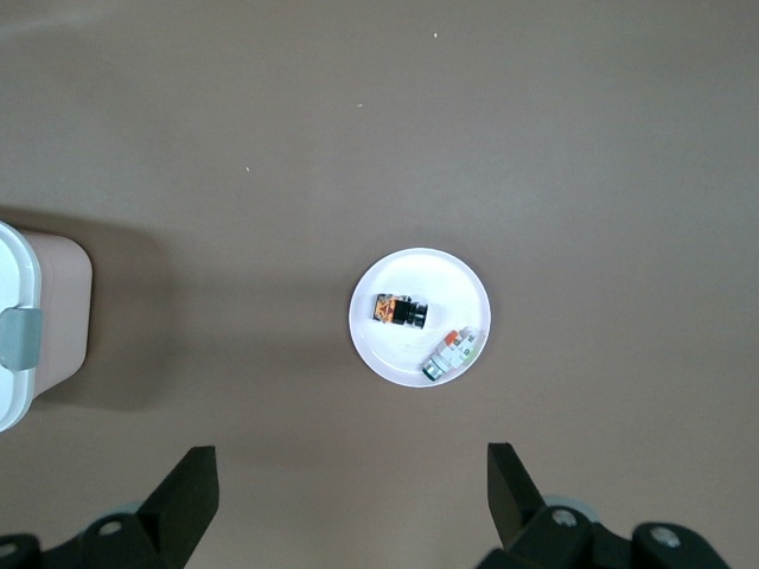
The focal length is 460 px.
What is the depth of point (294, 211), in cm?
60.7
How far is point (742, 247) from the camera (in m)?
0.601
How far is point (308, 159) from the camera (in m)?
0.599
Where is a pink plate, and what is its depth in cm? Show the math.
Location: (409, 276)
Edges: (349, 317), (491, 317)
Span in the image = 491 - 349 = 142 px
Actual span: about 18.7 cm
Distance = focal length * actual span / span in the image = 460 * 18.7 / 142 = 60.6 cm
